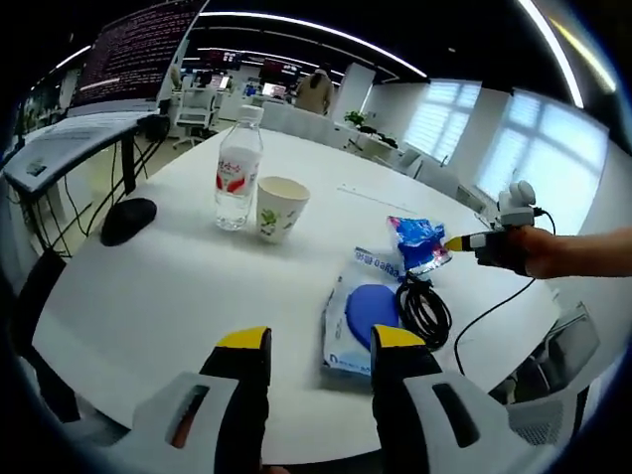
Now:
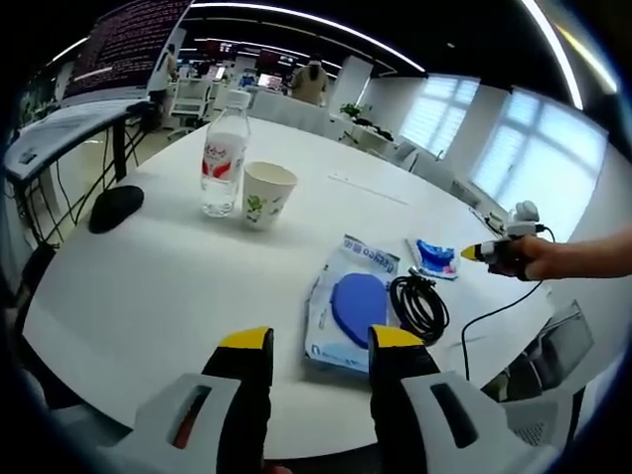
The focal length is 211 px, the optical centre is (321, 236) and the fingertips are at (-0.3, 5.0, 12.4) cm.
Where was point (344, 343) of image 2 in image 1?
[359, 351]
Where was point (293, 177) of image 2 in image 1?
[306, 191]
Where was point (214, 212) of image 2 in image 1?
[227, 225]
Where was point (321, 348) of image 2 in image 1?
[338, 357]
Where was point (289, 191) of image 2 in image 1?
[303, 205]
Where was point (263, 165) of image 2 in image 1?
[277, 180]
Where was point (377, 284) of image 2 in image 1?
[388, 294]
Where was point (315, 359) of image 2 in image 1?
[333, 367]
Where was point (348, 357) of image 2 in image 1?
[363, 364]
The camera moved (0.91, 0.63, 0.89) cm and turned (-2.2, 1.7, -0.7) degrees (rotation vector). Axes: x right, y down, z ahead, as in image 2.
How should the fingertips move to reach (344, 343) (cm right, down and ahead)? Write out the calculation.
In image 1: (359, 351)
Lens distortion: too large to triangulate
Depth by eye ≈ 19.2 cm
Right of the camera ≈ 2.3 cm
Down from the camera ≈ 10.8 cm
Offset = (right, down, depth) - fingertips = (2.3, 10.8, 19.2) - (-0.3, 5.0, 12.4) = (2.6, 5.8, 6.8) cm
Would the fingertips close on that exact spot? no
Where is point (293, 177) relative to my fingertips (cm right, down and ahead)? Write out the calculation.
In image 1: (306, 191)
Lens distortion: small
Without the rotation = (306, 191) rotated by (2.2, -1.7, 0.7) degrees = (300, 182)
Shift in x = 300 - 293 = 7 px, too small to triangulate
Depth by eye ≈ 27.9 cm
Right of the camera ≈ -3.8 cm
Down from the camera ≈ -8.1 cm
Offset = (right, down, depth) - fingertips = (-3.8, -8.1, 27.9) - (-0.3, 5.0, 12.4) = (-3.5, -13.1, 15.5) cm
Would the fingertips close on that exact spot? no
